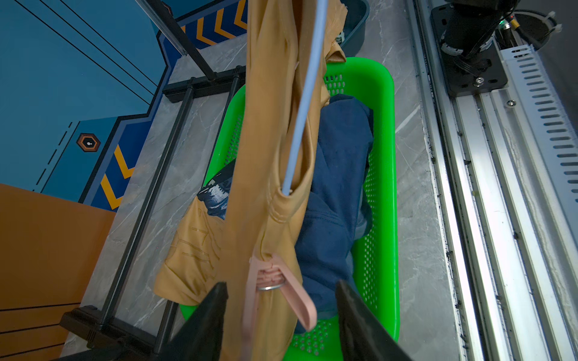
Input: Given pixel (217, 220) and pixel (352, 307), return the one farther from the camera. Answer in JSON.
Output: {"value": "pixel (217, 220)"}
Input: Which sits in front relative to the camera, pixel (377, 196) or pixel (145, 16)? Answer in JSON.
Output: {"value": "pixel (377, 196)"}
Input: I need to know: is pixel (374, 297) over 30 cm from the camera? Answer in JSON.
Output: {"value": false}
